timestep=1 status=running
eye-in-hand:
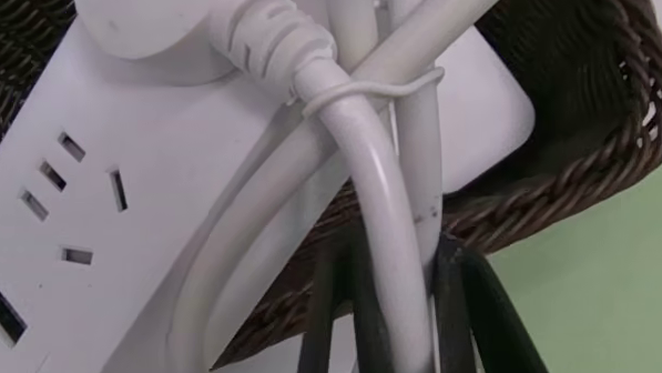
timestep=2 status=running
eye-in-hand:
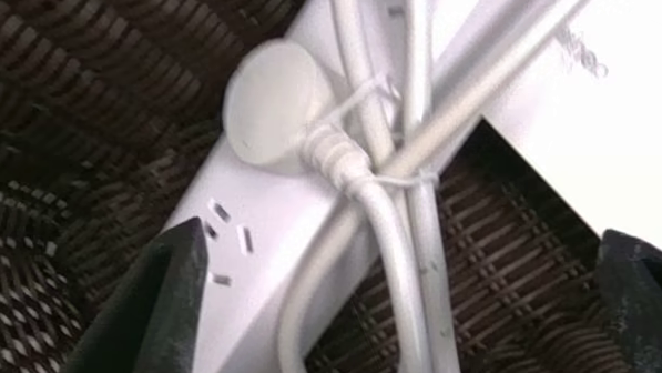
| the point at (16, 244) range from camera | 10.1 inches |
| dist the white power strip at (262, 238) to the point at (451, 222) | 3.1 inches |
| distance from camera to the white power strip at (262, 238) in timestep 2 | 7.5 inches |
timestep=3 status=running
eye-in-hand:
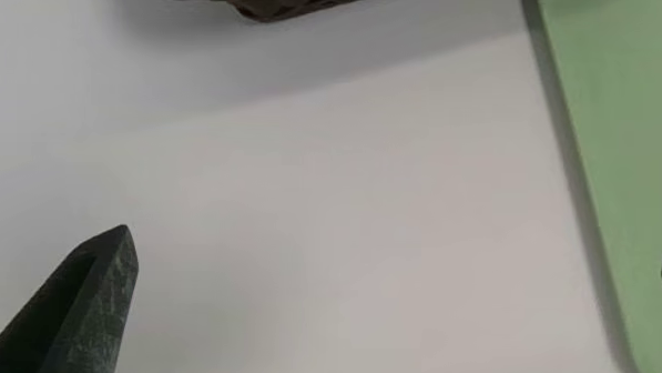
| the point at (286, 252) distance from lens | 16.2 inches |
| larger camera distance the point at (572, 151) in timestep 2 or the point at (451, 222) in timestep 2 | the point at (451, 222) in timestep 2 |
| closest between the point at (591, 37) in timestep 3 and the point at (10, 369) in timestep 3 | the point at (10, 369) in timestep 3 |
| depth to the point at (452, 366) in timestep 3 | 14.6 inches |
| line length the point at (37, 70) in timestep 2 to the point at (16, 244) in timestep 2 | 2.8 inches |
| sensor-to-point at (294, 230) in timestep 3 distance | 16.3 inches |
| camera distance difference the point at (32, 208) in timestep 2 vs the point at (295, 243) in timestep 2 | 3.0 inches |
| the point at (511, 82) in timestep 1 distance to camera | 12.4 inches |
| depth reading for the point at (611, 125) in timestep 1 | 10.1 inches |
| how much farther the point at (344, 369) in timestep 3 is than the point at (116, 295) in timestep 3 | 10.5 inches |
